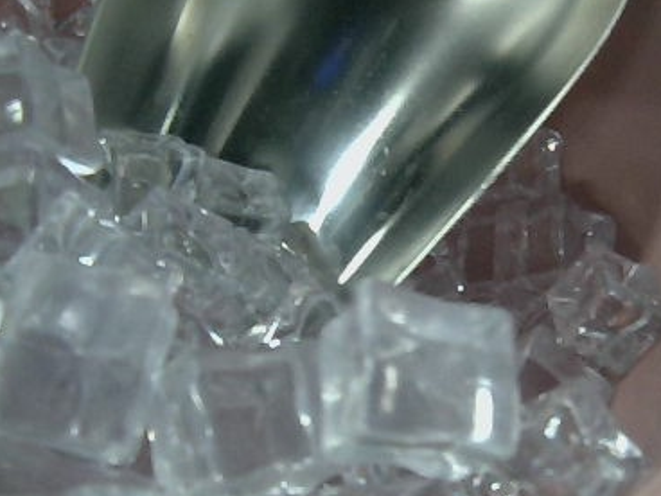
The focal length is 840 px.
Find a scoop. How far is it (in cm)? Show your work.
Position in the image: (369, 45)
Opposite edges: (92, 88), (568, 88)
Apparent span = 568 - 92 = 476 px
True span ≈ 10.8 cm
Distance from the camera = focal length * true span / apparent span = 840 * 10.8 / 476 = 19.1 cm
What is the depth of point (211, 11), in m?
0.191
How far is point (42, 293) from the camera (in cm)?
14.4
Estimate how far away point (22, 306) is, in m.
0.142
